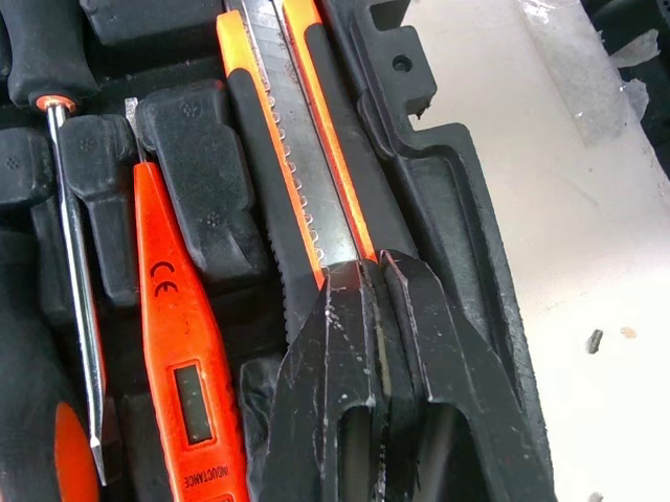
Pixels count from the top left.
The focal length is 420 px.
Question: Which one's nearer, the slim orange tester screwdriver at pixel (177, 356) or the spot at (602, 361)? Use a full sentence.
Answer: Between the slim orange tester screwdriver at pixel (177, 356) and the spot at (602, 361), the lens is nearest to the slim orange tester screwdriver at pixel (177, 356).

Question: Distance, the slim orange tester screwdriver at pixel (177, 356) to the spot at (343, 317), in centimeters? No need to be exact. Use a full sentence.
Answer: The slim orange tester screwdriver at pixel (177, 356) and the spot at (343, 317) are 4 cm apart.

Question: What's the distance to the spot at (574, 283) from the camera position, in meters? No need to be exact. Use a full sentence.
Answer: Measured from the camera, the spot at (574, 283) is 0.12 m away.

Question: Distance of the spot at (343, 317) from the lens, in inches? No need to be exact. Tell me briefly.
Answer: The depth of the spot at (343, 317) is 3 in.

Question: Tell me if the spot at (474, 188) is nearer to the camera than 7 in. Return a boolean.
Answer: true

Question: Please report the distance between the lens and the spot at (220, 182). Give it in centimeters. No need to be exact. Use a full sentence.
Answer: In this image, the depth of the spot at (220, 182) is roughly 10 cm.

